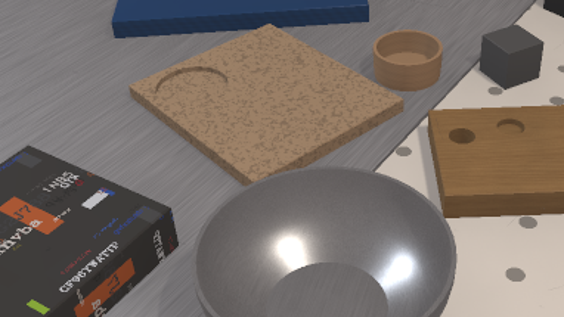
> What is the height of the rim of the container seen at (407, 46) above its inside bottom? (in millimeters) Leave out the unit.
14
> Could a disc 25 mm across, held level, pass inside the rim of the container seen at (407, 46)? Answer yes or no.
Yes.
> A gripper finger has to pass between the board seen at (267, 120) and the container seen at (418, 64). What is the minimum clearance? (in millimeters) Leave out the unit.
9
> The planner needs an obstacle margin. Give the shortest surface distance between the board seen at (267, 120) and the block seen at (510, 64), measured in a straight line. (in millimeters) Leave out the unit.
62
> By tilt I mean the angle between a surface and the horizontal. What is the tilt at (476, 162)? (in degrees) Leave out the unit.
0
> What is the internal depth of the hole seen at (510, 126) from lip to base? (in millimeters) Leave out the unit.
3
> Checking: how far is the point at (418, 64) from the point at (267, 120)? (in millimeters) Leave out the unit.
90
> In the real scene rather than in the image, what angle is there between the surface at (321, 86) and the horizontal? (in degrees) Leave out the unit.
0
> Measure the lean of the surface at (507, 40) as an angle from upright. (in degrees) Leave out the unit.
89
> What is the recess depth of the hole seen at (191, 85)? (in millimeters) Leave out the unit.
3
